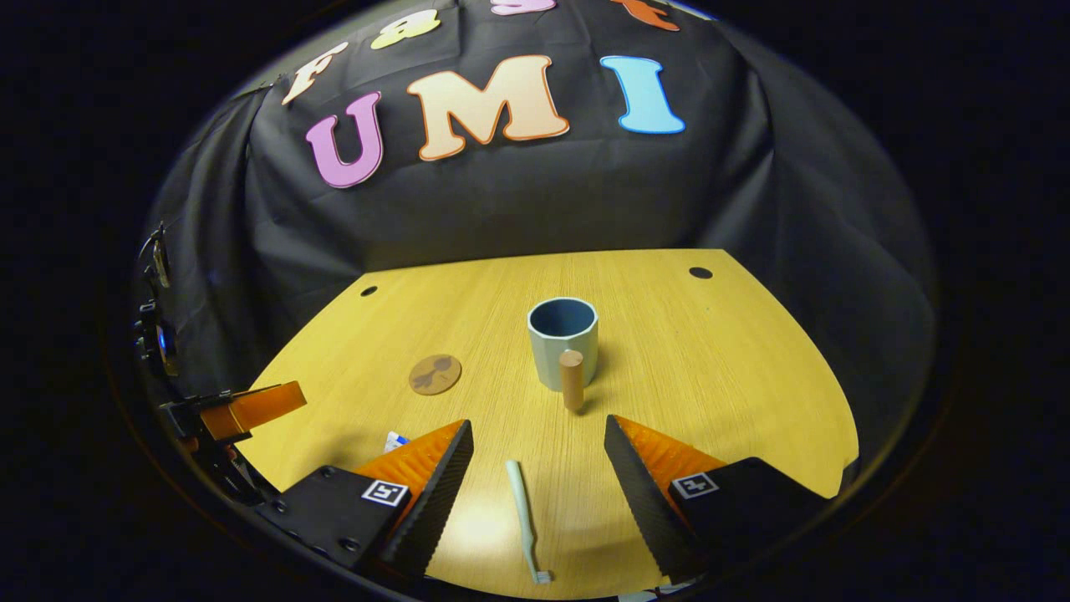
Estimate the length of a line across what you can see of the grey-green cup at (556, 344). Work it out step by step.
Real size ≈ 7.1 cm
Endpoints: (532, 344), (597, 344)
Size in pixels = 597 - 532 = 65 px
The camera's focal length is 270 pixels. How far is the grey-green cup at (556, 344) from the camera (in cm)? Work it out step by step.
Depth = focal length · real size / size in pixels = 270 · 7.1 / 65 = 29.5 cm
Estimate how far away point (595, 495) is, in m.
0.193
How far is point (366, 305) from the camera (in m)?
0.609
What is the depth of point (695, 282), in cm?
50.3
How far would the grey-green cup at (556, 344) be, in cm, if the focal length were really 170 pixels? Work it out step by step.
Depth = focal length · real size / size in pixels = 170 · 7.1 / 65 = 18.6 cm
